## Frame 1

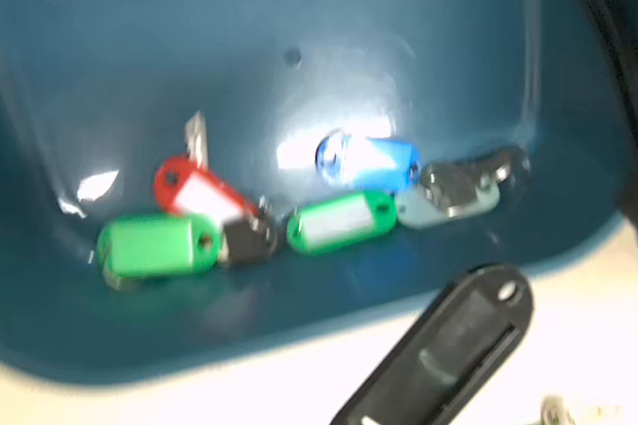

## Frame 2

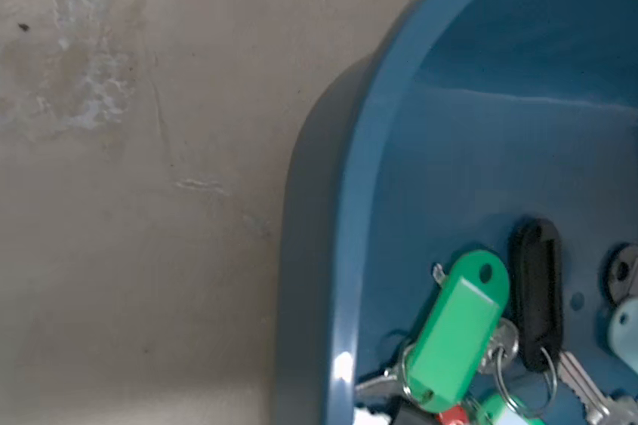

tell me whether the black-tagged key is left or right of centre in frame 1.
right
